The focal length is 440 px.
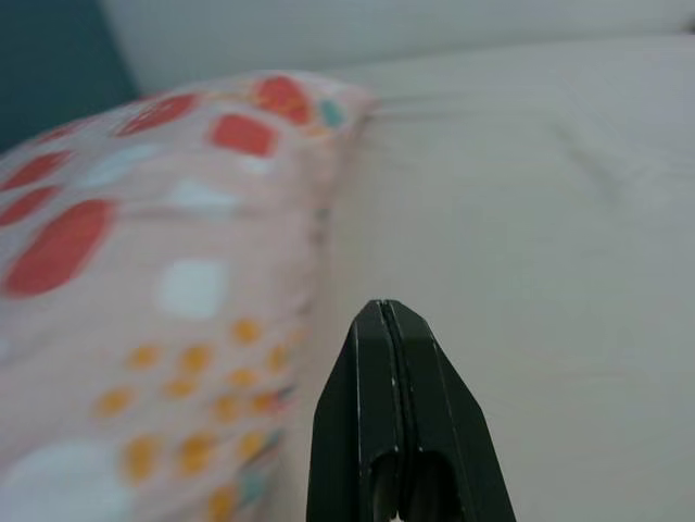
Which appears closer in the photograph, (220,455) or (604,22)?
(220,455)

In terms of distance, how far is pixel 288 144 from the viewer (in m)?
0.36

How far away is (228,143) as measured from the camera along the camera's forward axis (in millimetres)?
327

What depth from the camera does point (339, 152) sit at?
0.46 m

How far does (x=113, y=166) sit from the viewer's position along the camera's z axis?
0.990 ft

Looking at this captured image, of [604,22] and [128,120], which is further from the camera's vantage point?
[604,22]

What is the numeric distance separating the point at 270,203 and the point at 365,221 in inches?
4.74

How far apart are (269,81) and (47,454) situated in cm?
35.5

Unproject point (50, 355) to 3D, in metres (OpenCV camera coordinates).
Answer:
(-0.135, 0.046, 0.198)

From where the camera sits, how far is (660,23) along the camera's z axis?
83.3 cm

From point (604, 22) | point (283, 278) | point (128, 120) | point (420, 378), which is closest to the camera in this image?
point (420, 378)

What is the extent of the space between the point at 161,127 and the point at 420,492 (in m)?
0.35

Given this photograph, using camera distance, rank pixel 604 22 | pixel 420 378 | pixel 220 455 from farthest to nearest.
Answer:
pixel 604 22 → pixel 220 455 → pixel 420 378

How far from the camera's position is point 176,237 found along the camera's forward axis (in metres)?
0.25

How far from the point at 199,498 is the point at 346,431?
0.14m

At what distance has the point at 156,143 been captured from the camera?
1.062 ft

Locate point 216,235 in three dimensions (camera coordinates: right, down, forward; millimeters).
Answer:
(-78, -11, 262)

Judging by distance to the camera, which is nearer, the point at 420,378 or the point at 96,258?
the point at 420,378

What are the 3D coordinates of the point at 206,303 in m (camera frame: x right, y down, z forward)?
(-0.075, 0.027, 0.233)

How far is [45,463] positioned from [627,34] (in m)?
1.07

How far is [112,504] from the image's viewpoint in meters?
0.17

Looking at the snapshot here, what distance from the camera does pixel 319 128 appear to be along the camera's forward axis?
420 millimetres

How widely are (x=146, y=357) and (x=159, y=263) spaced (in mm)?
56
